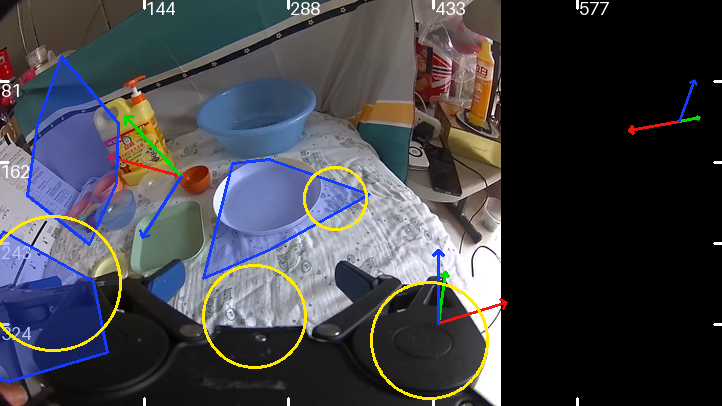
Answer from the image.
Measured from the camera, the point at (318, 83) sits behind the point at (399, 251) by 0.283m.
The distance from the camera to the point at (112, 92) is 0.552m.
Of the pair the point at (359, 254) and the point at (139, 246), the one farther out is the point at (139, 246).
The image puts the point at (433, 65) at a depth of 0.489m.
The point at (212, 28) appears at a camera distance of 0.435m.
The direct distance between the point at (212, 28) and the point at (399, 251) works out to 0.607m.
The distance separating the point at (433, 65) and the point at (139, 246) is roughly 0.960m.
